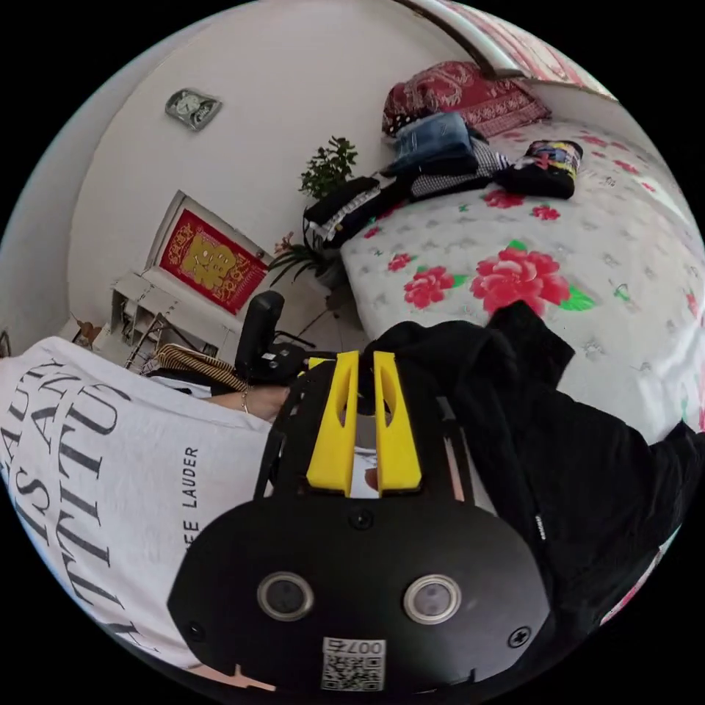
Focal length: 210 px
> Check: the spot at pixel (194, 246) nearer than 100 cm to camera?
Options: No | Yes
No
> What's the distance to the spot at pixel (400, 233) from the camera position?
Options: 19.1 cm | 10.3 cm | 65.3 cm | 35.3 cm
65.3 cm
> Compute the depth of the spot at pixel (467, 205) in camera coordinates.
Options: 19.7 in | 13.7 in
19.7 in
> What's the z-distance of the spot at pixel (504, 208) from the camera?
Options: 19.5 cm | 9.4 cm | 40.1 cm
40.1 cm
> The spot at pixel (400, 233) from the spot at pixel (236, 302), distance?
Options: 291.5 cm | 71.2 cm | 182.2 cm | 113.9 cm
182.2 cm
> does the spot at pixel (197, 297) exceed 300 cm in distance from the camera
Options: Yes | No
No
